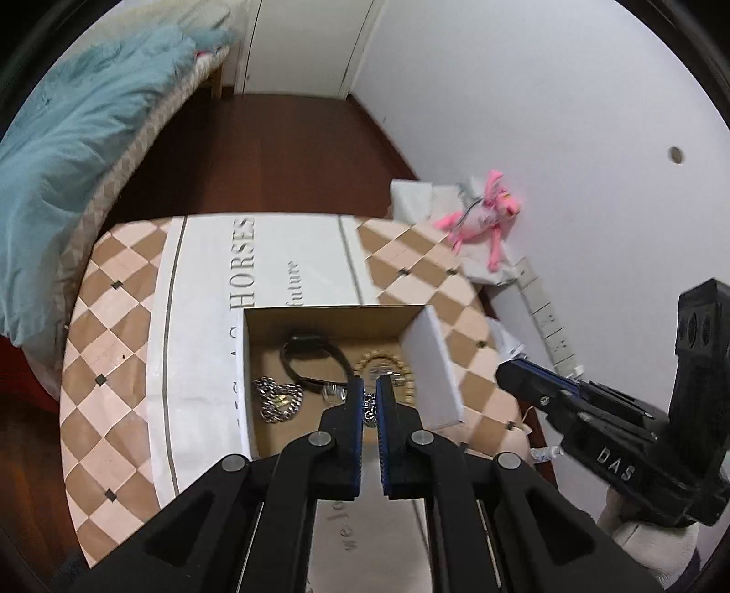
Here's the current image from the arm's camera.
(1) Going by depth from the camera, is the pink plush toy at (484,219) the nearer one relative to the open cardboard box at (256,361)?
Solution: No.
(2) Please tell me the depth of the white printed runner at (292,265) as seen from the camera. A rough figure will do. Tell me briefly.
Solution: Approximately 13in.
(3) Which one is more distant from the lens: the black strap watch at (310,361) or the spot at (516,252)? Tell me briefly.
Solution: the spot at (516,252)
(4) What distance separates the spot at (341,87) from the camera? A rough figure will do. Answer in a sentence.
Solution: The depth is 69in.
